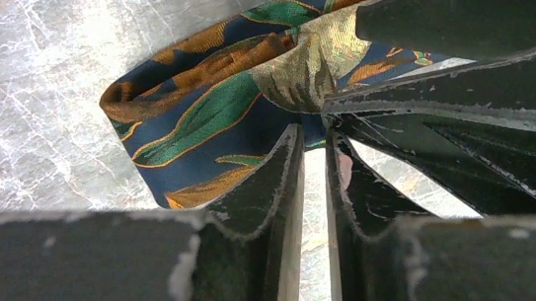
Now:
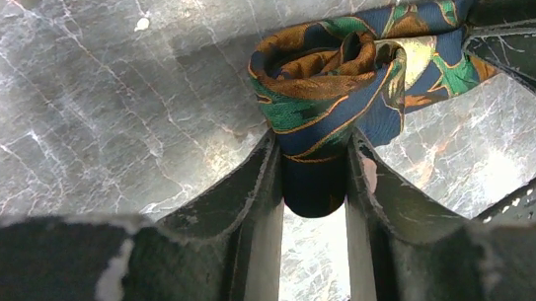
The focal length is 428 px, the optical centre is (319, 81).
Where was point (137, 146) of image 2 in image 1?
[46, 164]
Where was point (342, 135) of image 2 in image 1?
moved
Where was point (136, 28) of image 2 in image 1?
[36, 63]
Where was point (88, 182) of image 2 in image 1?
[4, 191]
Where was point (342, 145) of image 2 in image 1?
moved
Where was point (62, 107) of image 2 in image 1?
out of view
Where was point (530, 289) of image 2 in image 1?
on the gripper
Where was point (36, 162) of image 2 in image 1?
out of view
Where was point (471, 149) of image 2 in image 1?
hidden
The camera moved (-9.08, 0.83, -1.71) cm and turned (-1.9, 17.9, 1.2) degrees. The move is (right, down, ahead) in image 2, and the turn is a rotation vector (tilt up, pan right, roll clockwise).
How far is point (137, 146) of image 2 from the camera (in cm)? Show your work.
In image 1: (46, 164)
Lens distortion: small
Corrected for the turn = (46, 164) rotated by (1.9, -17.9, -1.2) degrees = (-193, 183)
Shift in x = -193 - 137 = -330 px
Pixels from centre = -193 - 319 = -512 px
Depth = (focal length * move right - pixels from centre * move ahead) / shift = (428 * (-9.08) - (-512) * (-1.71)) / (-330) = (-3886.24 - 875.52) / (-330) = -4761.76 / (-330) = 14.4 cm
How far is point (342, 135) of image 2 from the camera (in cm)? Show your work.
In image 1: it moved, so can't triangulate
Estimated depth ≈ 12.2 cm
